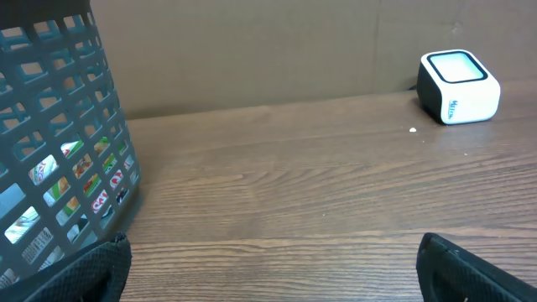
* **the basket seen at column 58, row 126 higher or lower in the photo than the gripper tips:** Higher
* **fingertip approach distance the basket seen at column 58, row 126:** 15 cm
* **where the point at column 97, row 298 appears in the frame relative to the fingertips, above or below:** Below
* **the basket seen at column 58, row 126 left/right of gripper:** Left
